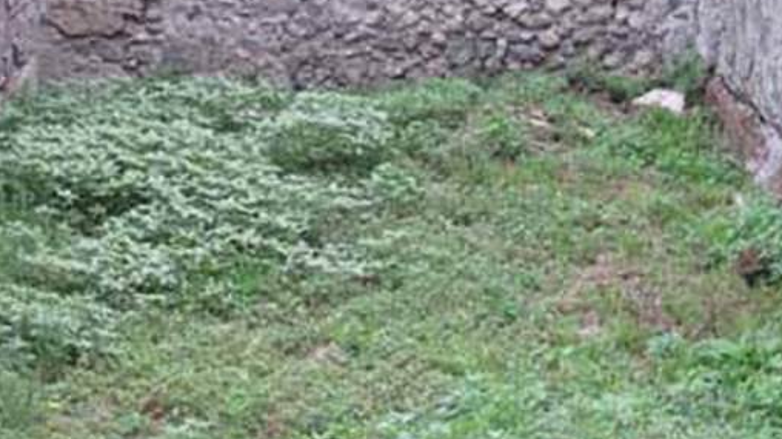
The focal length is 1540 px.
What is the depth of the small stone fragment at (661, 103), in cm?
880.5
